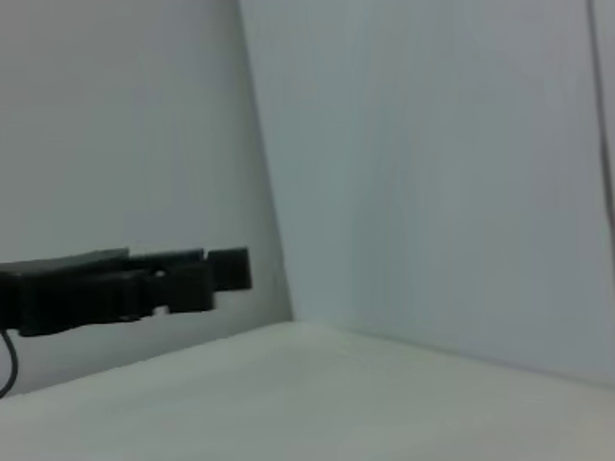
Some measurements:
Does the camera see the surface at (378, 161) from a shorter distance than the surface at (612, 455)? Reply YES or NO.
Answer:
NO
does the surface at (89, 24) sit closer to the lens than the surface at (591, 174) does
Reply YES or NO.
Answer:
NO
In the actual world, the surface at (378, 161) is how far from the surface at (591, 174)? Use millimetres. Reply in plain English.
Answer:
The surface at (378, 161) and the surface at (591, 174) sit about 202 mm from each other.
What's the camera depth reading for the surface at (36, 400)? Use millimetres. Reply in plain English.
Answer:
Judging by eye, the surface at (36, 400) is 753 mm from the camera.
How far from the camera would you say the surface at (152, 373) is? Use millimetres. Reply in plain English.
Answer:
The surface at (152, 373) appears at a camera distance of 794 mm.
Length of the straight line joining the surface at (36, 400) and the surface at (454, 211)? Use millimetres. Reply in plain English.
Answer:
A string stretched from the surface at (36, 400) to the surface at (454, 211) would measure 353 mm.
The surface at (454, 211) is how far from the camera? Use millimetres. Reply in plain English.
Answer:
The range from the camera to the surface at (454, 211) is 711 mm.
